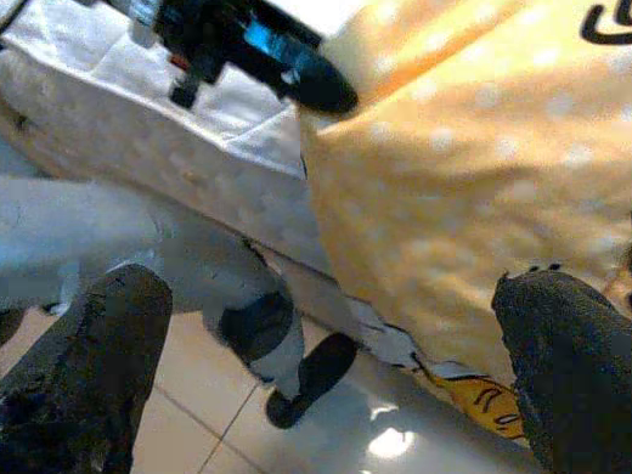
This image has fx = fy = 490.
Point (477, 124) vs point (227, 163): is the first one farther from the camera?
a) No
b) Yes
a
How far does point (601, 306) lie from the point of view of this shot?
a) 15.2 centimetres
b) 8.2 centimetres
b
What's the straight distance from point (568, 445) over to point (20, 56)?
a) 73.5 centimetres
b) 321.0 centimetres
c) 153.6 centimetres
a
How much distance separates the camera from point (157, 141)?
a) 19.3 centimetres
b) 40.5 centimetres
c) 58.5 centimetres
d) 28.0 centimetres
c
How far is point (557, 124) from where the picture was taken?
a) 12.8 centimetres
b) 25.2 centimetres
b
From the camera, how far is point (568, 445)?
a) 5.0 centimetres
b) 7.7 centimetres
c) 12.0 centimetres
b
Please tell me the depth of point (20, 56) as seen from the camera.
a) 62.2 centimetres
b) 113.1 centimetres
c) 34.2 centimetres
a
